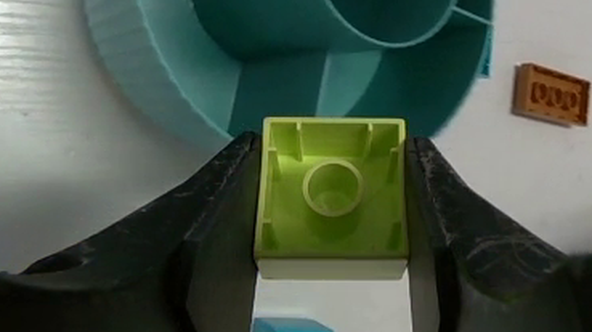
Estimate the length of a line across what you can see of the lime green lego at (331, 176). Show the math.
Real size ≈ 3.4 cm
Opposite edges: (331, 119), (331, 278)
Size in the image = 278 - 119 = 159 px
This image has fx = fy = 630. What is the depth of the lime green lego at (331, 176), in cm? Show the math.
Distance from the camera = focal length × real size / size in the image = 630 × 3.4 / 159 = 13.5 cm
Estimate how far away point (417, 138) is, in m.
0.140
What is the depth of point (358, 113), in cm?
29.3
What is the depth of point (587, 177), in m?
0.449
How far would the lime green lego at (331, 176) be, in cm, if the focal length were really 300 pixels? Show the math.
Distance from the camera = focal length × real size / size in the image = 300 × 3.4 / 159 = 6.4 cm
